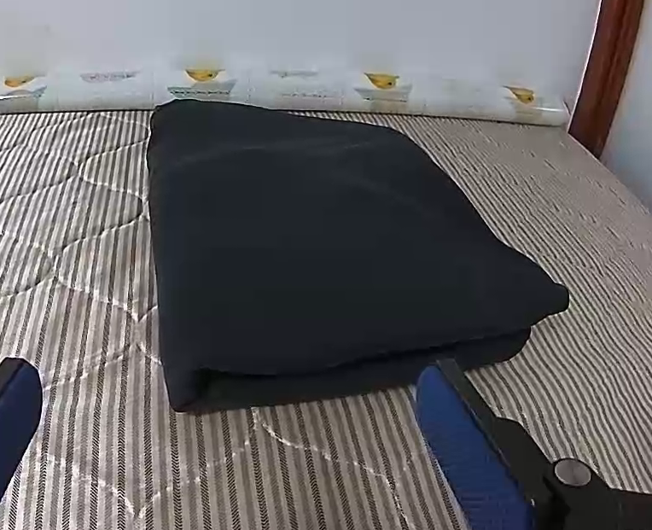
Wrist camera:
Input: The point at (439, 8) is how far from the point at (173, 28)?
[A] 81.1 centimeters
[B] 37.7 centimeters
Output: [B] 37.7 centimeters
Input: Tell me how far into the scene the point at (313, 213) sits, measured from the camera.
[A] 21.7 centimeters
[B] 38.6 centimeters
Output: [B] 38.6 centimeters
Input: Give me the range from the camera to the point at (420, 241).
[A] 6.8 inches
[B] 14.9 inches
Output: [B] 14.9 inches
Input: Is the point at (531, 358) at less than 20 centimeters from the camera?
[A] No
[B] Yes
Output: [A] No
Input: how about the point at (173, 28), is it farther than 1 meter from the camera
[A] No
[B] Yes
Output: [A] No
